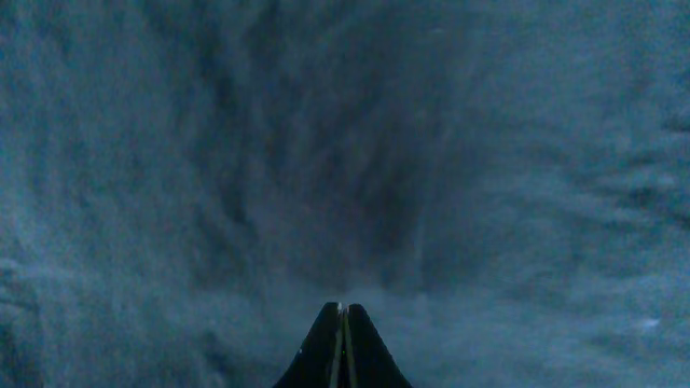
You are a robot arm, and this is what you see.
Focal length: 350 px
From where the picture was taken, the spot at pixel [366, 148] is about 0.105 m away.
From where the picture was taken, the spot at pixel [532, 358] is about 0.103 m away.
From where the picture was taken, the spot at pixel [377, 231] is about 0.108 m away.
